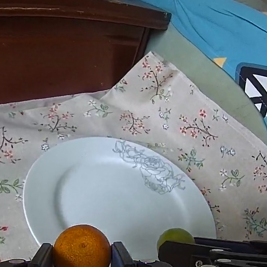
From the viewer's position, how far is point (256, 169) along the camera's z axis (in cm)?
33.3

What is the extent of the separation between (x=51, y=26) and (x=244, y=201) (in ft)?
1.077

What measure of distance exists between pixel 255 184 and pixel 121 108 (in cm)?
23.1

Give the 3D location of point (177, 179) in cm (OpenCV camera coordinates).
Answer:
(5.4, 5.5, 33.6)

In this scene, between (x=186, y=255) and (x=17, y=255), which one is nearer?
(x=186, y=255)

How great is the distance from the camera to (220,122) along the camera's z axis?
356 millimetres

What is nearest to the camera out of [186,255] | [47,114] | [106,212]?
[186,255]

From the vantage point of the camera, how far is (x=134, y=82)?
419mm

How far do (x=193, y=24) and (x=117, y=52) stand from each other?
12.1 cm

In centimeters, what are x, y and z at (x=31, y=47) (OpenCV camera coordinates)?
(-12.0, -11.1, 31.9)

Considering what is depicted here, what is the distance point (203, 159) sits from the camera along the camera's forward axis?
1.275ft

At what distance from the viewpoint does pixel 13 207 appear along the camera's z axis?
0.236 meters

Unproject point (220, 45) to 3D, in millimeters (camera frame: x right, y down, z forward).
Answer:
(119, -122, 354)

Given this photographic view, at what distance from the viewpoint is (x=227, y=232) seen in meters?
0.300

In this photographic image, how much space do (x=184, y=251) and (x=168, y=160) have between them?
19.4cm

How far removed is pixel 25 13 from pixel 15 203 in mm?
203

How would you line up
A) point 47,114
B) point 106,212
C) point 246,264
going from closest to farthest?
point 246,264
point 106,212
point 47,114

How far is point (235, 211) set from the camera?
1.131 ft

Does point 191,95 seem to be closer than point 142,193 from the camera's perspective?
No

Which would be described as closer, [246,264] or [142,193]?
[246,264]

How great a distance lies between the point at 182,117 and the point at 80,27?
185 mm

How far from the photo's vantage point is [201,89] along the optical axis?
1.280 feet

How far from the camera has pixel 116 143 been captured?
0.348 meters
